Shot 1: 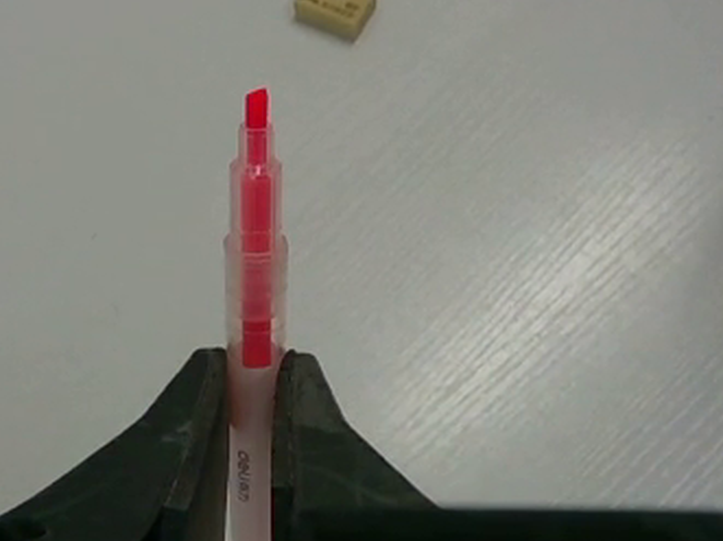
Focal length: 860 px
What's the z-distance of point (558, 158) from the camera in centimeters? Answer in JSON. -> {"value_cm": 37}
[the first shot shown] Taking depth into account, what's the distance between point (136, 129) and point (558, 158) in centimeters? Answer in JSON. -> {"value_cm": 19}
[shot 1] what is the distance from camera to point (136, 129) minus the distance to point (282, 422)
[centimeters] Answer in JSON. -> {"value_cm": 27}
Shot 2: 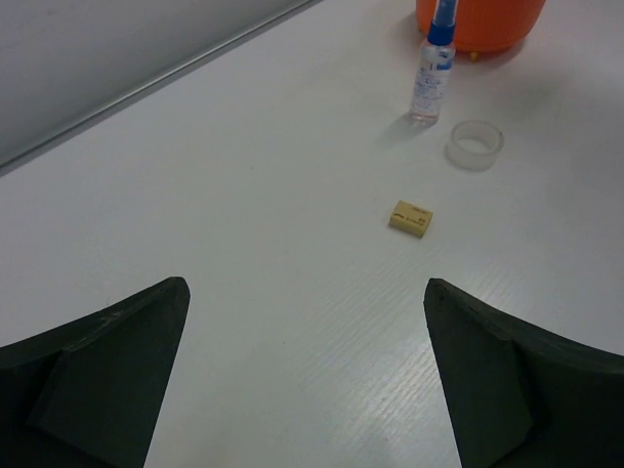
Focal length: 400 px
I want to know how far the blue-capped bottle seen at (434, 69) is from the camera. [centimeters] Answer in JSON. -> {"value_cm": 37}
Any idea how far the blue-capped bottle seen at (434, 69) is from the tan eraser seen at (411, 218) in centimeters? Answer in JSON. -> {"value_cm": 14}
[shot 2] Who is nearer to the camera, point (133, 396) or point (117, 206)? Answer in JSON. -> {"value": "point (133, 396)"}
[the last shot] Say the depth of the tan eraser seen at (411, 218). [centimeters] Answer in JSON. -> {"value_cm": 34}
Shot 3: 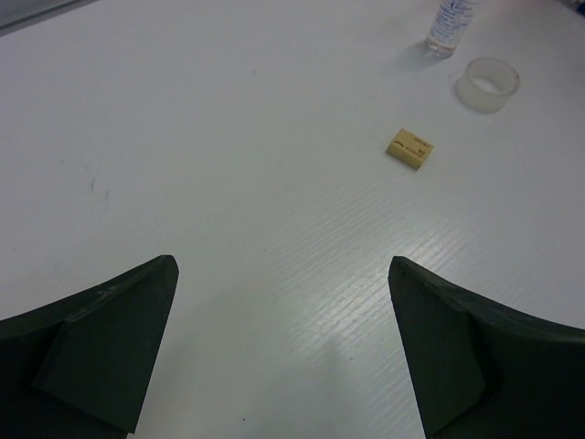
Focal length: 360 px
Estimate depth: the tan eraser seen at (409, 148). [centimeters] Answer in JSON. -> {"value_cm": 30}
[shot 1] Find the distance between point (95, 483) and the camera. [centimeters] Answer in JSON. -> {"value_cm": 9}
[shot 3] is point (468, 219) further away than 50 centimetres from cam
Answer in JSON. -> {"value": false}
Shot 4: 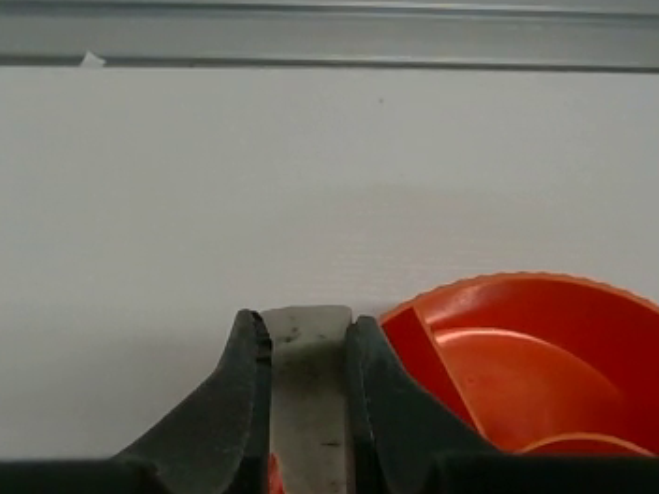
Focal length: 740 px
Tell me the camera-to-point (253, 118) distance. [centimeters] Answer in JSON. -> {"value_cm": 31}
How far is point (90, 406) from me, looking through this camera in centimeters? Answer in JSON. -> {"value_cm": 28}
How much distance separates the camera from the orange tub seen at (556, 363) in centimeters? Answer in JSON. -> {"value_cm": 23}
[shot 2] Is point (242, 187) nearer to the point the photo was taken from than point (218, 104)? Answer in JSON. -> {"value": true}
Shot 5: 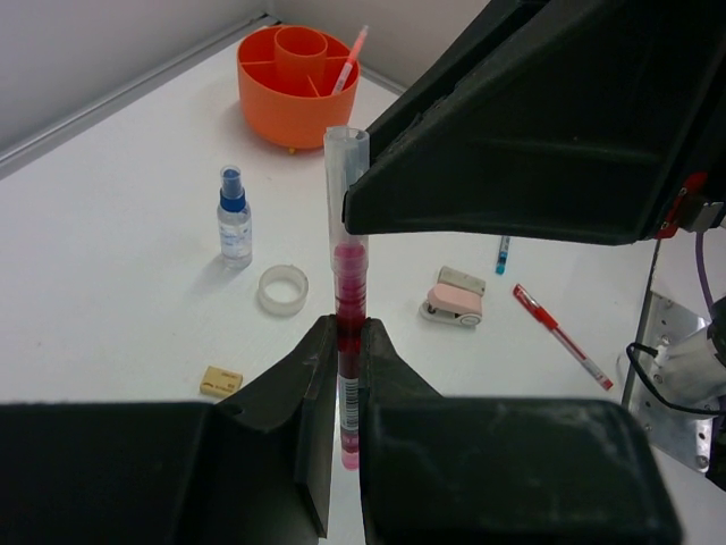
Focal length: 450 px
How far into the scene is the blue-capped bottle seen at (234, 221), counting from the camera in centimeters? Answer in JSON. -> {"value_cm": 41}
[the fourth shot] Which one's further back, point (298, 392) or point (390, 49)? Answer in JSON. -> {"value": "point (390, 49)"}
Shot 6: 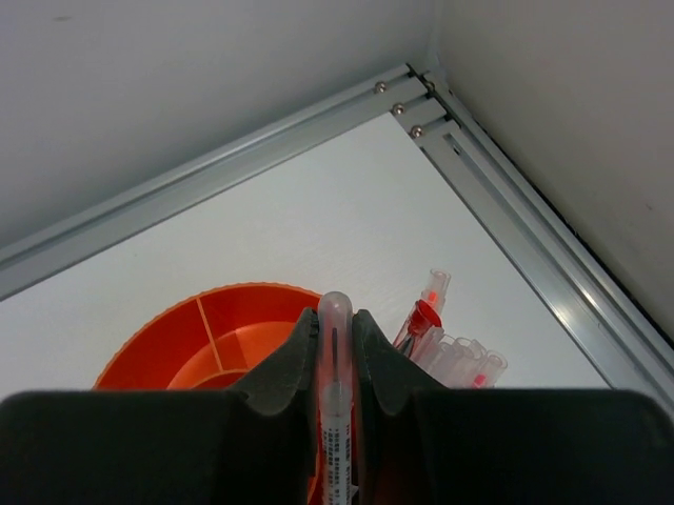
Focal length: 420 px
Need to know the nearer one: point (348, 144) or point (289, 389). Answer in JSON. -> {"value": "point (289, 389)"}
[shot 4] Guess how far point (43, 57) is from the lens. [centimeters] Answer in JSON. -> {"value_cm": 33}
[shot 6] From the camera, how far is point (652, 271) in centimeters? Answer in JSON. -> {"value_cm": 32}
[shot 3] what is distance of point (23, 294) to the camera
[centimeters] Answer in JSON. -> {"value_cm": 25}
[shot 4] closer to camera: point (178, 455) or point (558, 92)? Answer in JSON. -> {"value": "point (178, 455)"}
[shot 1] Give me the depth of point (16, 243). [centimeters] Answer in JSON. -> {"value_cm": 36}
